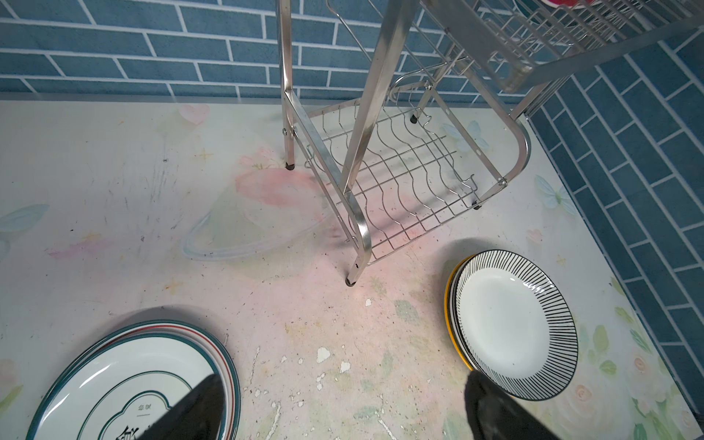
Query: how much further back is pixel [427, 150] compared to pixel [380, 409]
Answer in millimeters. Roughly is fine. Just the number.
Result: 192
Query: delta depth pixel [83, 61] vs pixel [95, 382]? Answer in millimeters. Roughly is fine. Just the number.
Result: 118
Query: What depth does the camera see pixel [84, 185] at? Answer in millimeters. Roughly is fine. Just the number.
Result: 369
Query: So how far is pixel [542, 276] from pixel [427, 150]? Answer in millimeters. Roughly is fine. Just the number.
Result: 303
